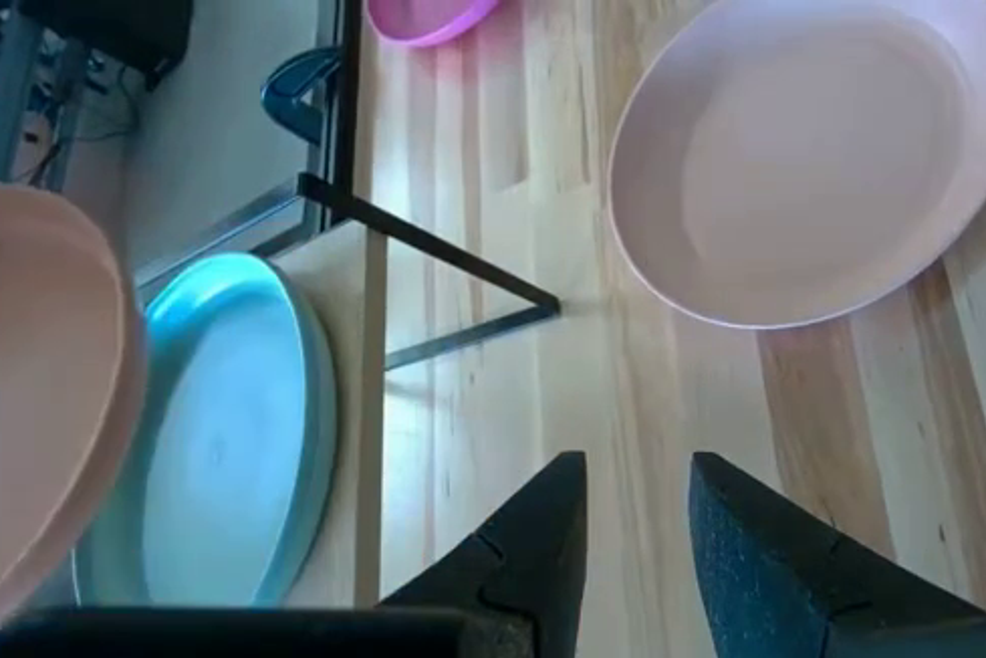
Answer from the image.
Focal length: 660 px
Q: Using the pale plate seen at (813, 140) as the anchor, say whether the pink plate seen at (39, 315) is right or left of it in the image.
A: Left
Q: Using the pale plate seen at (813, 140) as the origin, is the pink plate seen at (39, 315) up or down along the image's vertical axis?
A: Down
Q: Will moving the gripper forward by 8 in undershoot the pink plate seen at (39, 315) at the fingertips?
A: No
